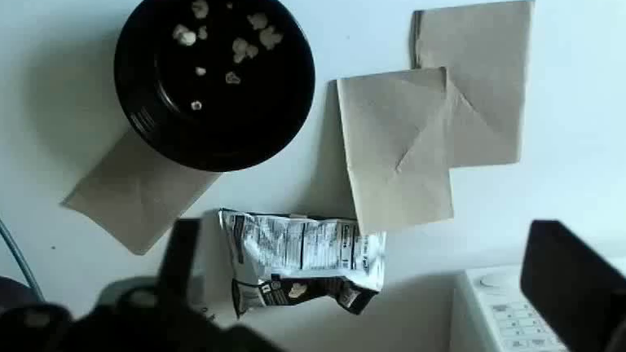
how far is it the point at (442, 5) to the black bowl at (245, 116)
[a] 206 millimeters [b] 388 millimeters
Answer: a
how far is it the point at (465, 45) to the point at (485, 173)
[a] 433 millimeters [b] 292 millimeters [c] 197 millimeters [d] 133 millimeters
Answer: d
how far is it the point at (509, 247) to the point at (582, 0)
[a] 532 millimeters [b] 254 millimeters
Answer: b
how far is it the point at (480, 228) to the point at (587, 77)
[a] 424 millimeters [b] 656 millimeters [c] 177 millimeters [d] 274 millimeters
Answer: c
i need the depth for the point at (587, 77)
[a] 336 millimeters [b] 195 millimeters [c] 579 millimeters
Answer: c
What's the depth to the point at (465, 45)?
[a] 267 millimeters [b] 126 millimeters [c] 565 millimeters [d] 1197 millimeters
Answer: c
